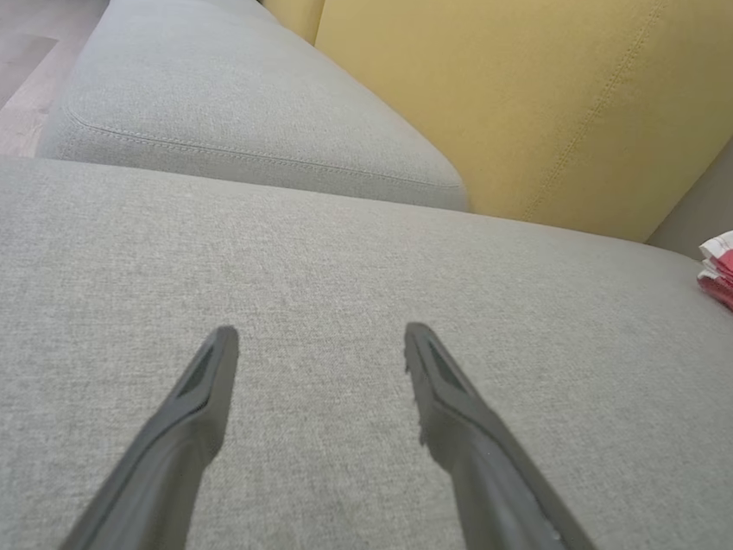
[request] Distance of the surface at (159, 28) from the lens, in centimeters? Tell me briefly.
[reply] In this image, the depth of the surface at (159, 28) is roughly 72.4 centimeters.
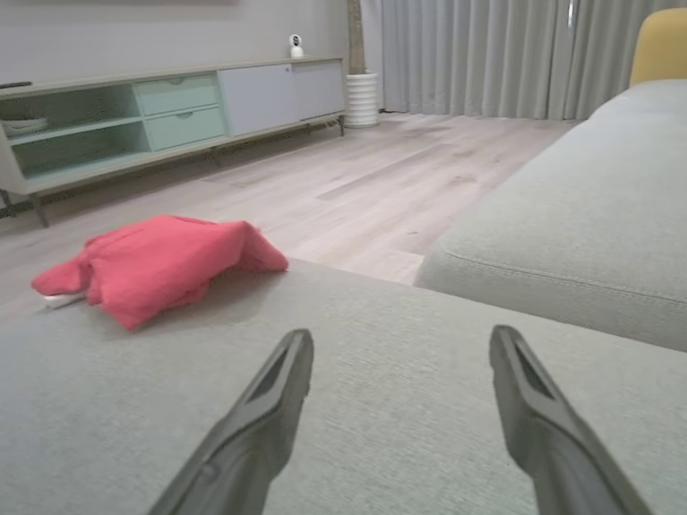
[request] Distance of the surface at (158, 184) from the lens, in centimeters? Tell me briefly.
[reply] In this image, the depth of the surface at (158, 184) is roughly 239.1 centimeters.
